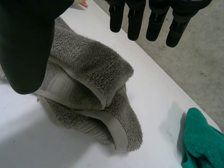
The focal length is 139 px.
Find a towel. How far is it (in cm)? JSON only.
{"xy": [88, 70], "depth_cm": 18.5}
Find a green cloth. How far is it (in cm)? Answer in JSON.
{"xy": [201, 140], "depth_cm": 27.5}
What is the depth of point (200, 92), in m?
0.622
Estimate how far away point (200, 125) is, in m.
0.329
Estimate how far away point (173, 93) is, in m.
0.529
